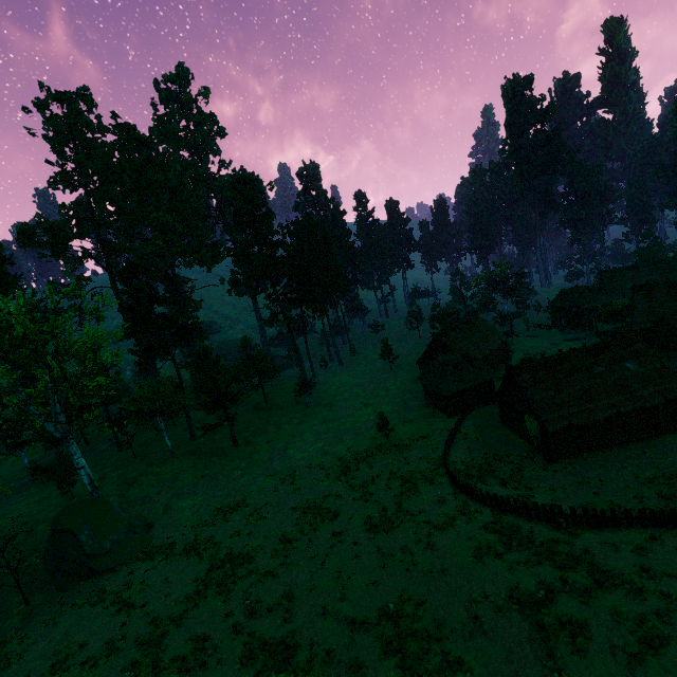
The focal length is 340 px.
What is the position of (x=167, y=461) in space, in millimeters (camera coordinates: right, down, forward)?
(-20881, 15063, 41375)

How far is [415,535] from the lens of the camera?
23.2 meters

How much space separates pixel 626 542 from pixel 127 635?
2957 centimetres

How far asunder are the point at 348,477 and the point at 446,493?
9.88 m

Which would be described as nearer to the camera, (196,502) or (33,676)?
(33,676)

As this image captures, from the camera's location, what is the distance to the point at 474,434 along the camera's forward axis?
3525 cm

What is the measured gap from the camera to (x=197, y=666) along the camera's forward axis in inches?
716

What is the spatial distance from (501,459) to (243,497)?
2535cm

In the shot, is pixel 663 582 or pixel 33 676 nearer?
pixel 663 582

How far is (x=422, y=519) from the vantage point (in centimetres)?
2439

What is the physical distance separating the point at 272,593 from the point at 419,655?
9935 mm

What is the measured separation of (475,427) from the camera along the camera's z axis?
36.2m

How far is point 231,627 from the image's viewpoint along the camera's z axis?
20.1m

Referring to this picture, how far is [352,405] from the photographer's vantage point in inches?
1962

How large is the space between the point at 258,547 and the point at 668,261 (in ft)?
246

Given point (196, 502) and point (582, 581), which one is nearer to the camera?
point (582, 581)

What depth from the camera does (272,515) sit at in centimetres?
3044

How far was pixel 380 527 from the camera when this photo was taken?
83.5ft

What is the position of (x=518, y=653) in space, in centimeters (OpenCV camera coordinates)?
(786, 1372, 1476)

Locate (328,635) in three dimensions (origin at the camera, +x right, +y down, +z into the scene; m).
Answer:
(-0.54, 16.07, 18.33)

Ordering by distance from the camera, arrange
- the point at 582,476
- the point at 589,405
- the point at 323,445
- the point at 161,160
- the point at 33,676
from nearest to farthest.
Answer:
the point at 33,676
the point at 582,476
the point at 589,405
the point at 323,445
the point at 161,160

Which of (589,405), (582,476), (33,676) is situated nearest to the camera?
(33,676)

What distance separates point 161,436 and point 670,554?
54699mm
